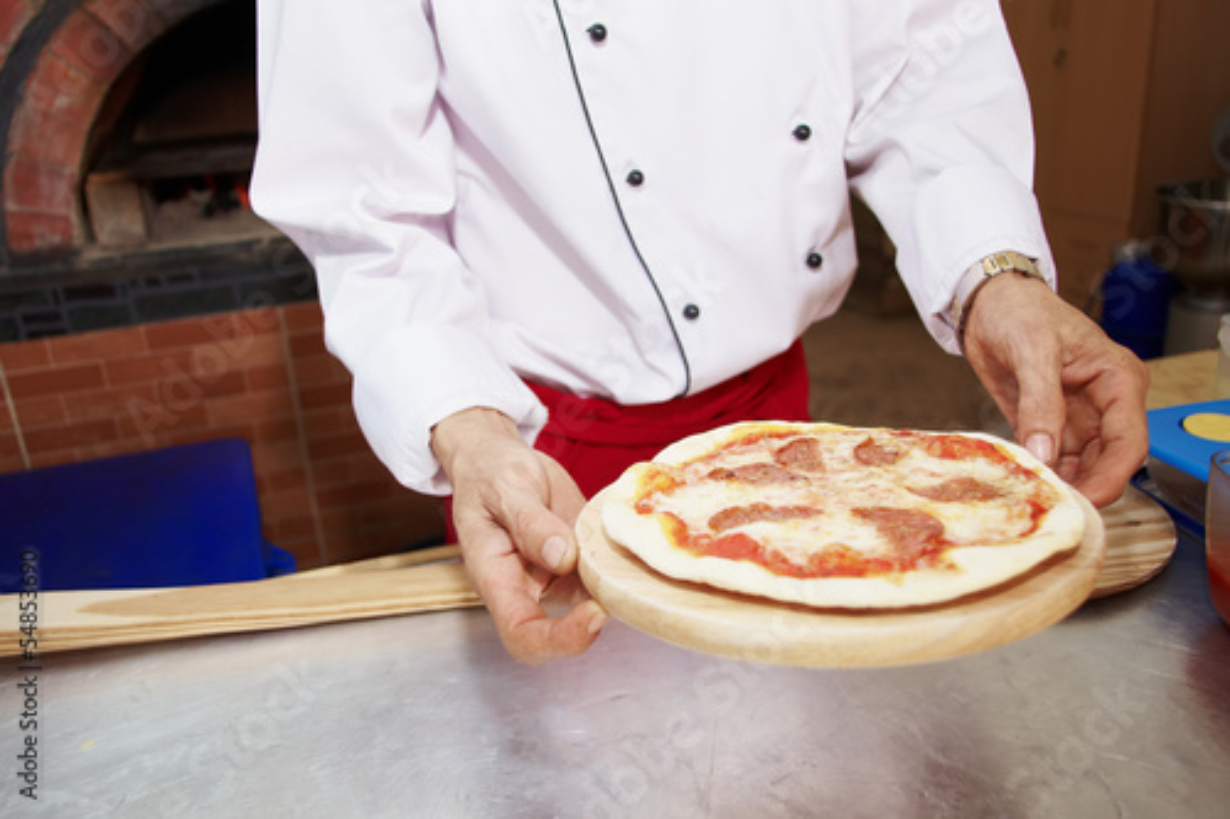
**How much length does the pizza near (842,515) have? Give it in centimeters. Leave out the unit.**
24.6

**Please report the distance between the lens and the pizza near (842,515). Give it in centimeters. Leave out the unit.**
82.2

